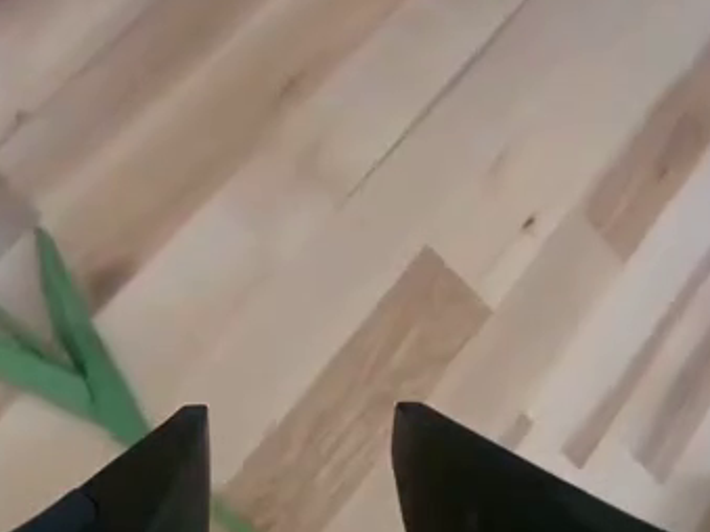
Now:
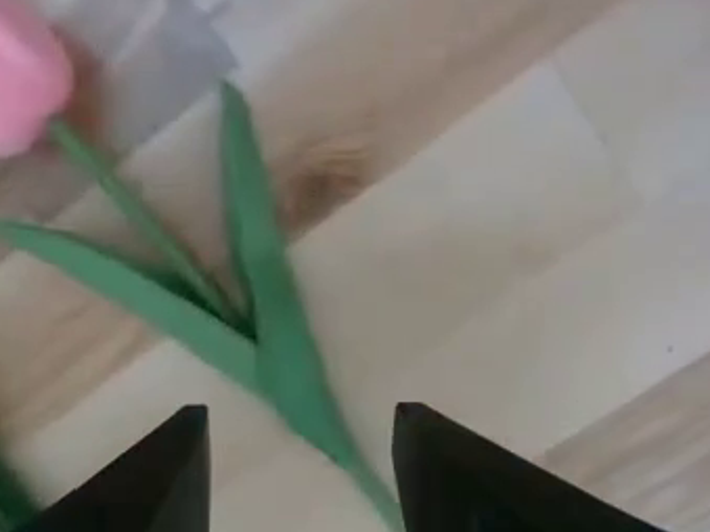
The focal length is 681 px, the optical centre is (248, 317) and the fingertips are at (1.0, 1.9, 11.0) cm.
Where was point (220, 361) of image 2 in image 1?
[64, 399]
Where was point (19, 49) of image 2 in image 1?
out of view
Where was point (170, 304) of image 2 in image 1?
[23, 366]
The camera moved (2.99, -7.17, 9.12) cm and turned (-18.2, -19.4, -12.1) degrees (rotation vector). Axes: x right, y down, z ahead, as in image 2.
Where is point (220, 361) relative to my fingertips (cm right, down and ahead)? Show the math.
Same point in image 1: (64, 399)
Lens distortion: small
Corrected for the turn = (64, 399) rotated by (18.2, 19.4, 12.1) degrees = (308, 165)
Parallax in y = 165 - 361 = -196 px
Pixels from centre = 165 - 317 = -152 px
Depth = (focal length · move down - pixels from centre · move ahead) / parallax = (681 · (-7.17) - (-152) · 9.12) / (-196) = (-4882.77 - (-1386.24)) / (-196) = -3496.53 / (-196) = 17.8 cm
Right of the camera = (x - centre x) · depth / focal length = (220 - 248) · 17.8 / 681 = -0.7 cm
Down from the camera = (y - centre y) · depth / focal length = (361 - 317) · 17.8 / 681 = 1.2 cm
Offset = (right, down, depth) - fingertips = (-0.7, 1.2, 17.8) - (1.0, 1.9, 11.0) = (-1.7, -0.7, 6.8) cm
Is that point where the fingertips would close? no
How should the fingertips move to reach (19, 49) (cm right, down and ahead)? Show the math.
Same point in image 1: out of view, so can't triangulate
Estimated depth ≈ 14.7 cm
Right of the camera = (x - centre x) · depth / focal length = (19 - 248) · 14.7 / 681 = -4.9 cm
Down from the camera = (y - centre y) · depth / focal length = (49 - 317) · 14.7 / 681 = -5.8 cm
Offset = (right, down, depth) - fingertips = (-4.9, -5.8, 14.7) - (1.0, 1.9, 11.0) = (-5.9, -7.7, 3.7) cm
Is that point where the fingertips would close? no
